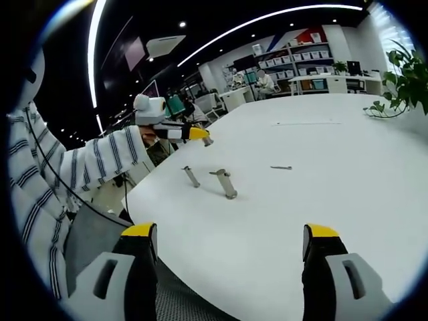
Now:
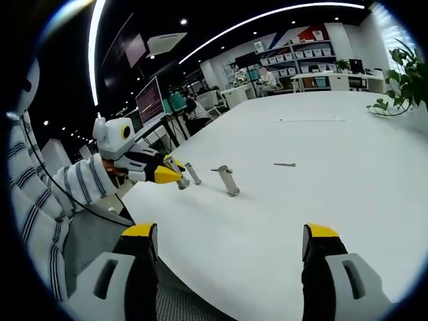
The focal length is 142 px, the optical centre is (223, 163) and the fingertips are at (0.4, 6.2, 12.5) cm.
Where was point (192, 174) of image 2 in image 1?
[191, 177]
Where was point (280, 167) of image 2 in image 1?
[276, 170]
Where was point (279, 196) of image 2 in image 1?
[275, 198]
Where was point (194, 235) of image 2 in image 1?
[192, 235]
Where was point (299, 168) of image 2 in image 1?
[295, 171]
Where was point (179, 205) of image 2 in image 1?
[178, 207]
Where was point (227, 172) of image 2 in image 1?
[224, 176]
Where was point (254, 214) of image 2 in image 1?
[251, 215]
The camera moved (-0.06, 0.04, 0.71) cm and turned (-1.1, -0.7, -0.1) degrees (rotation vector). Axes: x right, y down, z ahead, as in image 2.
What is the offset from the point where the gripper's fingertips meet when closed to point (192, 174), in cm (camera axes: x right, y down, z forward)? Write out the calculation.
Same point in image 1: (191, 177)
Lens distortion: small
Without the rotation = (191, 177) rotated by (1.1, 0.7, 0.1) degrees = (193, 174)
Parallax in x = 193 - 192 = 1 px, too small to triangulate
Estimated depth ≈ 34.9 cm
Right of the camera = (x - centre x) · depth / focal length = (192 - 223) · 34.9 / 142 = -7.6 cm
Down from the camera = (y - centre y) · depth / focal length = (174 - 163) · 34.9 / 142 = 2.7 cm
From the fingertips = (right, down, depth) - fingertips = (-7.6, 2.7, 34.9) - (0.4, 6.2, 12.5) = (-8.0, -3.5, 22.4) cm
Between the fingers? no
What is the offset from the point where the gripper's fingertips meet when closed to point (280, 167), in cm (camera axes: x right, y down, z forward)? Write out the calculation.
Same point in image 1: (276, 170)
Lens distortion: small
Without the rotation = (276, 170) rotated by (1.1, 0.7, 0.1) degrees = (278, 167)
Parallax in x = 278 - 280 = -2 px, too small to triangulate
Estimated depth ≈ 29.9 cm
Right of the camera ≈ 12.7 cm
Down from the camera ≈ 0.9 cm
From the fingertips = (right, down, depth) - fingertips = (12.7, 0.9, 29.9) - (0.4, 6.2, 12.5) = (12.3, -5.3, 17.4) cm
Between the fingers? no
